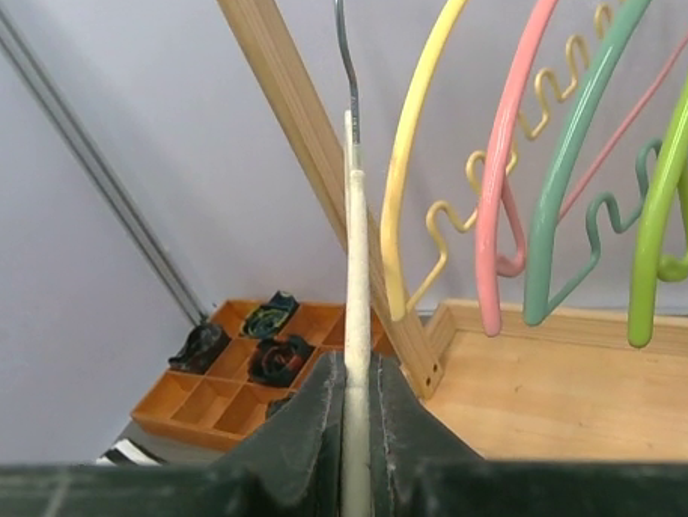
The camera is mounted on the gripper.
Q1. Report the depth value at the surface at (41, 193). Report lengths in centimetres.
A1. 91.0 centimetres.

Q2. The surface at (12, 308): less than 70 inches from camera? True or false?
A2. true

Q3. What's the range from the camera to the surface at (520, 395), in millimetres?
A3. 687 millimetres, roughly.

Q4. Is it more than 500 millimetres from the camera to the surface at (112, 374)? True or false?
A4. true

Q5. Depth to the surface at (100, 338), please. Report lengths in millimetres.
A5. Estimated at 978 millimetres.

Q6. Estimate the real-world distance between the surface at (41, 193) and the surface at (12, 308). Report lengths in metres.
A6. It's about 0.177 metres.

